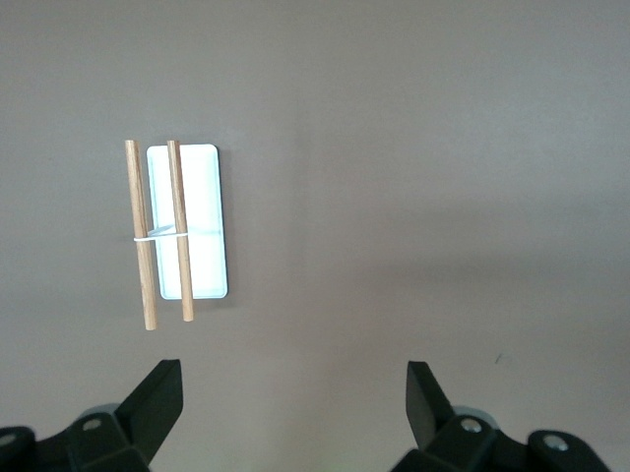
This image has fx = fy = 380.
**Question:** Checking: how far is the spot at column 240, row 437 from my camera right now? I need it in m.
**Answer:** 0.663 m.

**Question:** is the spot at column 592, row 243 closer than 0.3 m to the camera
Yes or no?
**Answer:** No.

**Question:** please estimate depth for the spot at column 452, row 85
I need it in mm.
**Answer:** 571 mm.

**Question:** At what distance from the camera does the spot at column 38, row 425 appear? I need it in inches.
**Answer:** 25.9 in.

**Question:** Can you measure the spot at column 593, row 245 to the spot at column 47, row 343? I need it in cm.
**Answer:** 91.4 cm.

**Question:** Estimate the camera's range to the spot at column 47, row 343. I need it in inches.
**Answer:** 25.0 in.

